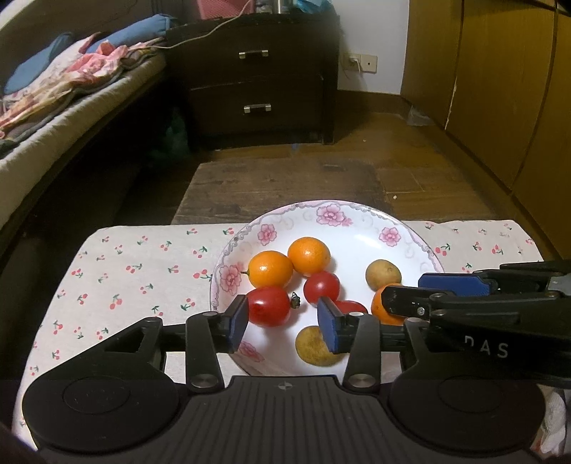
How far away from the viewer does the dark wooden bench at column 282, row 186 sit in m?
0.354
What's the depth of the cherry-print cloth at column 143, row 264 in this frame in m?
0.249
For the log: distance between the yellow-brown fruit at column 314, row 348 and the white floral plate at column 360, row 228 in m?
0.131
